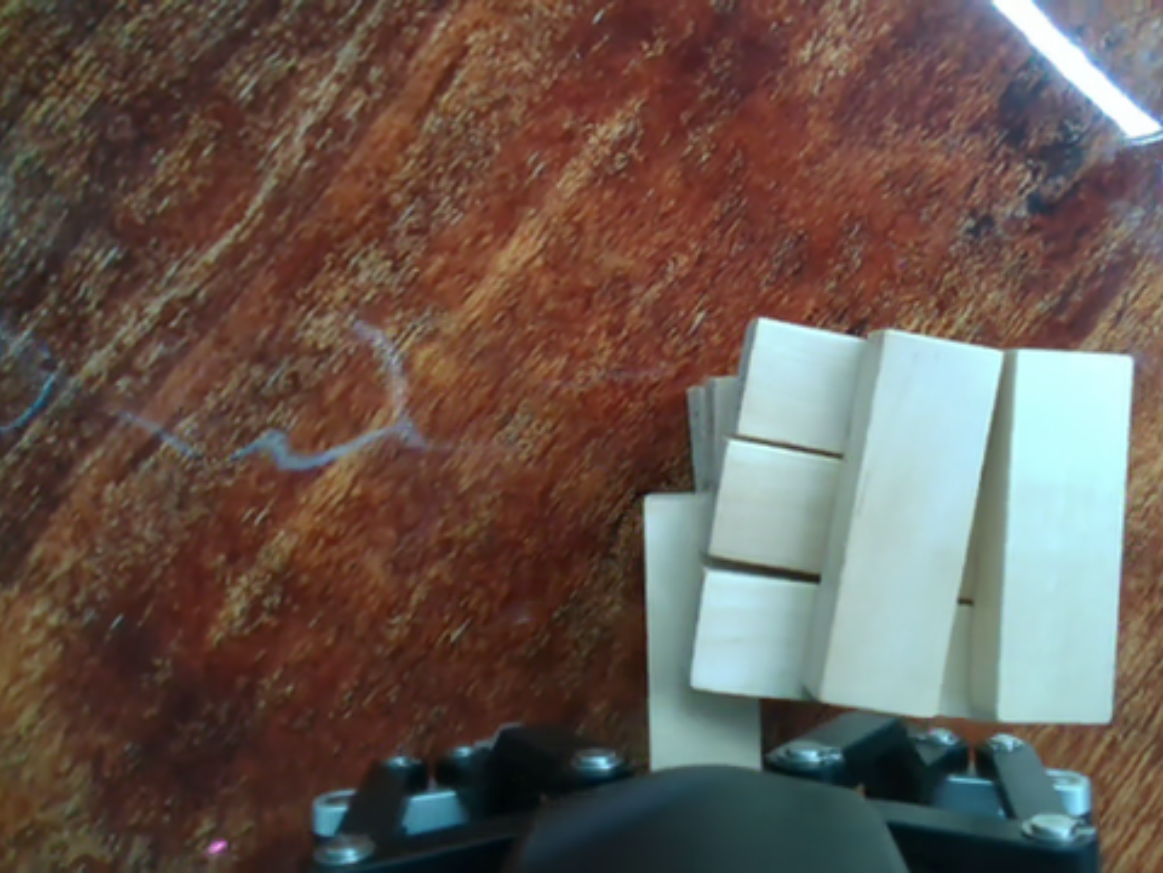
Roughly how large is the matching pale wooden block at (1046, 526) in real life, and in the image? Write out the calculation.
True span ≈ 7.4 cm
Opposite edges: (1034, 720), (1057, 352)
Span in the image = sqrt((1057 - 1034)^2 + (720 - 352)^2) = 369 px
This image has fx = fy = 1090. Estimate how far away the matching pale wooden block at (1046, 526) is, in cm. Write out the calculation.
Depth = focal length * true span / span in the image = 1090 * 7.4 / 369 = 21.9 cm
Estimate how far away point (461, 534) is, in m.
0.305
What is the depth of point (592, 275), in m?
0.309
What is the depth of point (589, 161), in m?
0.308
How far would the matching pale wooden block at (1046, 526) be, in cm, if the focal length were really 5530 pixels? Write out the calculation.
Depth = focal length * true span / span in the image = 5530 * 7.4 / 369 = 110.9 cm
